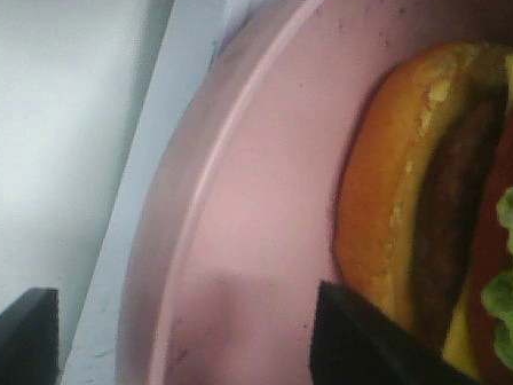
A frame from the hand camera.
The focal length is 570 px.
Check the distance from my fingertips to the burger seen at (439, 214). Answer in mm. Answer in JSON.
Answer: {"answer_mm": 112}
